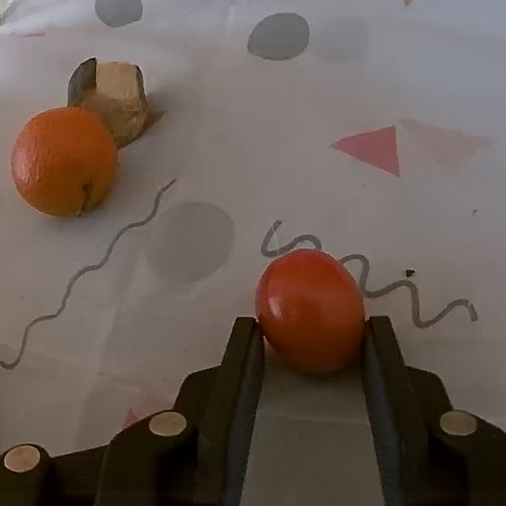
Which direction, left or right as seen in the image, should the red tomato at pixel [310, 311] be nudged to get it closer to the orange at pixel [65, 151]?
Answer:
left
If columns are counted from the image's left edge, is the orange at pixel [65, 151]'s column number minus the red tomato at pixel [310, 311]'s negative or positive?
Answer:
negative
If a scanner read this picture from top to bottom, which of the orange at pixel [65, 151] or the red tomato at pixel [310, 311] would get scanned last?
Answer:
the red tomato
